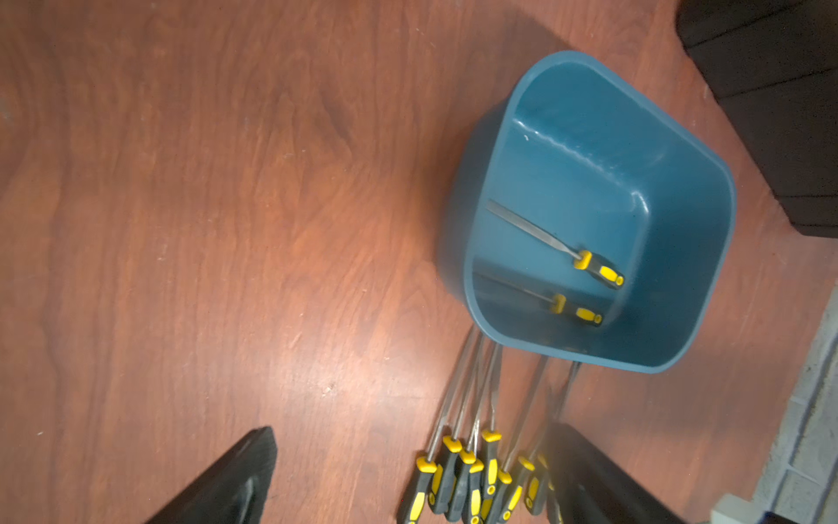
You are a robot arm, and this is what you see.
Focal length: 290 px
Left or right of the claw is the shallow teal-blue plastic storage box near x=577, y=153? Right.
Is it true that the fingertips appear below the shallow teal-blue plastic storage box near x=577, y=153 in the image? Yes.
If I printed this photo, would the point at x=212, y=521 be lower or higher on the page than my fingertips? Lower.
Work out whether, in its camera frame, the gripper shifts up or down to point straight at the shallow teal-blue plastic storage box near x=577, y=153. Up.
